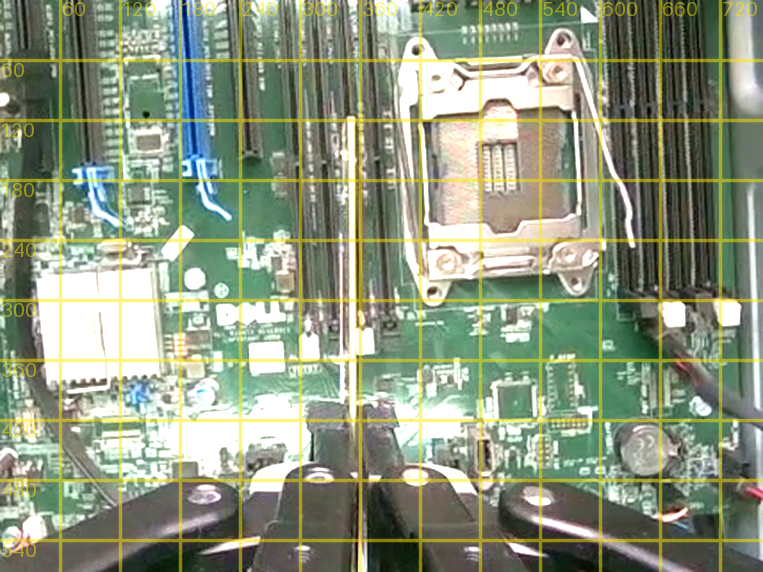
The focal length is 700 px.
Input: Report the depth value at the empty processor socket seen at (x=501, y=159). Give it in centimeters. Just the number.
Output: 27.1
